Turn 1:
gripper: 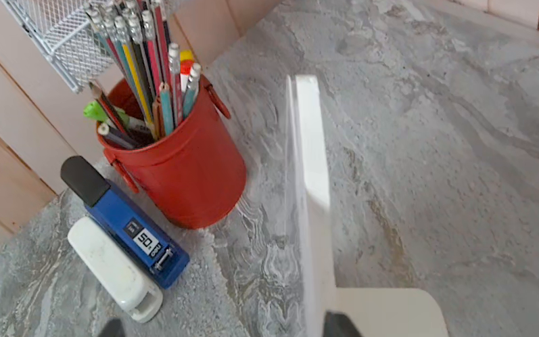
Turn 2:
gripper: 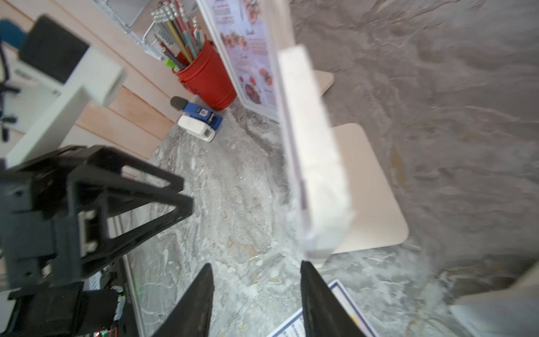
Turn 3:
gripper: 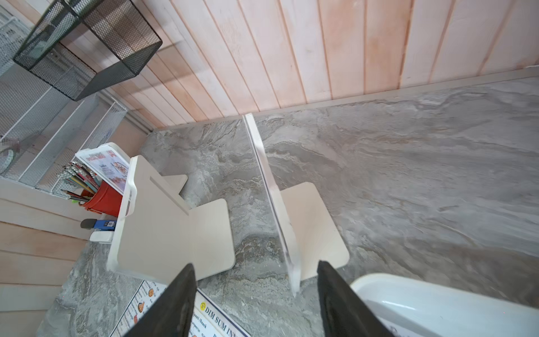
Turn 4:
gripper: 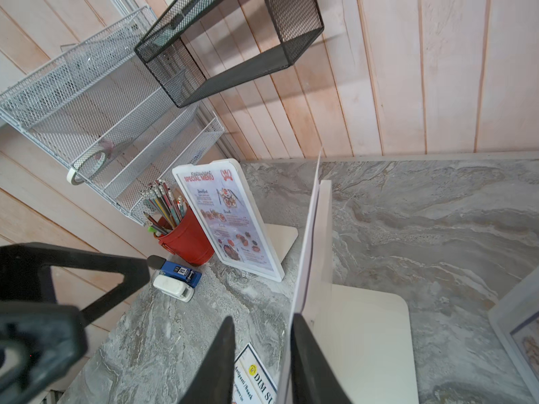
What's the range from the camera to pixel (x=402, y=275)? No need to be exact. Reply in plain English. From the viewpoint of this photo, pixel (x=402, y=275) is 12 inches away.
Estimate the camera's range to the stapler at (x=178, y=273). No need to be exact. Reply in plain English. In camera coordinates, the stapler at (x=178, y=273) has a depth of 20 inches.
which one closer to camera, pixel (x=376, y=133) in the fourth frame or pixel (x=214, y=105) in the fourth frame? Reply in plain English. Measured from the camera, the closer of pixel (x=376, y=133) in the fourth frame and pixel (x=214, y=105) in the fourth frame is pixel (x=376, y=133) in the fourth frame.
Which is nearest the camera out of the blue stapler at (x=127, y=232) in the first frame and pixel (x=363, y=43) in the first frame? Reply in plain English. Of the blue stapler at (x=127, y=232) in the first frame and pixel (x=363, y=43) in the first frame, the camera is closer to the blue stapler at (x=127, y=232) in the first frame.
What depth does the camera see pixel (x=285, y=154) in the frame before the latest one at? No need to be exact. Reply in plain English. Pixel (x=285, y=154) in the frame before the latest one is at a depth of 17 inches.
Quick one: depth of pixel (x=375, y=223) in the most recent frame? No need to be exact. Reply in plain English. Pixel (x=375, y=223) in the most recent frame has a depth from the camera of 15 inches.
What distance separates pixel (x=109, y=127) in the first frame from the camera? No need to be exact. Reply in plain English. Pixel (x=109, y=127) in the first frame has a depth from the camera of 14 inches.
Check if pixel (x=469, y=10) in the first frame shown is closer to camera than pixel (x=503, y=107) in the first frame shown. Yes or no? no
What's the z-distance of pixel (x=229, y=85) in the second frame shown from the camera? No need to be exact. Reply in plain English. As far as I can tell, pixel (x=229, y=85) in the second frame shown is 16 inches from the camera.
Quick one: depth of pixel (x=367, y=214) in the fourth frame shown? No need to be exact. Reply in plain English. The camera sees pixel (x=367, y=214) in the fourth frame shown at a depth of 16 inches.
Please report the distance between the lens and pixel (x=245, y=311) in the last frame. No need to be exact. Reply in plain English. Seen from the camera, pixel (x=245, y=311) in the last frame lies at a depth of 16 inches.
